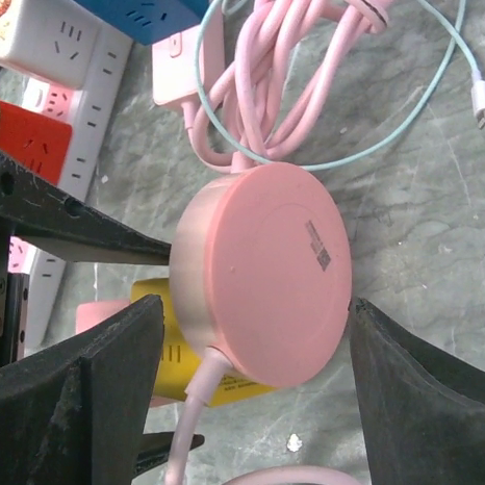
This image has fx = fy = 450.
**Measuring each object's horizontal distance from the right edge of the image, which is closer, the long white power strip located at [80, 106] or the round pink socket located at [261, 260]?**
The round pink socket

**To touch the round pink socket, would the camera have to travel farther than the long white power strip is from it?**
No

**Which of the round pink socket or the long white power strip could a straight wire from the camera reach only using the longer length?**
The long white power strip

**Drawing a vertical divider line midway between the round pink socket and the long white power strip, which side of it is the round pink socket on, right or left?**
Right

